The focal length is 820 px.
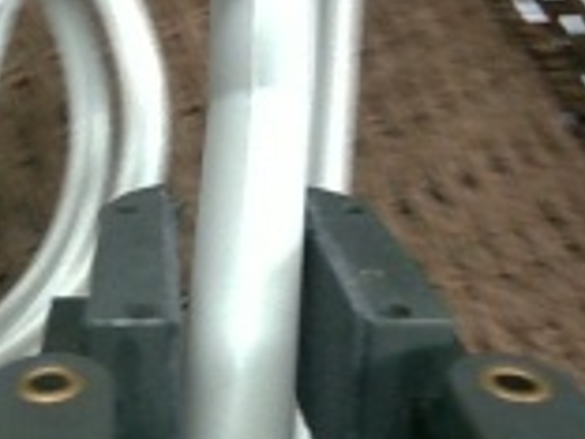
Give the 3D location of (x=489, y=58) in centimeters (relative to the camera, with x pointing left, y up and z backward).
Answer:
(-5.8, 4.9, -25.7)

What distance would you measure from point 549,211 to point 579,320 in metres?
0.031

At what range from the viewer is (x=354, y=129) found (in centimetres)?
23.6

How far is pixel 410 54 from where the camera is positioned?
9.88 inches

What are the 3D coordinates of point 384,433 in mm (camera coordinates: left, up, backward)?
(-8, -20, -79)

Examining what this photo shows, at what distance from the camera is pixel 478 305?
0.733 ft

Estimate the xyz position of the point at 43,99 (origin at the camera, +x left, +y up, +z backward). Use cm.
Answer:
(7.0, 3.4, -21.9)

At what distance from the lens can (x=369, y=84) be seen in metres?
0.244

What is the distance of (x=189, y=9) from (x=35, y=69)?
0.050 meters

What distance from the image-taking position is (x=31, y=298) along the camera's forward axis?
0.158m

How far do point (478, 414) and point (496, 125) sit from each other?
188mm

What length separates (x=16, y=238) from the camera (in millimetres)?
202

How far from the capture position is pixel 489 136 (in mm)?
246

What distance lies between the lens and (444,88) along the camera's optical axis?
24.9 centimetres

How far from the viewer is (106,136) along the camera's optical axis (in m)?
0.167

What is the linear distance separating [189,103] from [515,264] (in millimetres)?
99
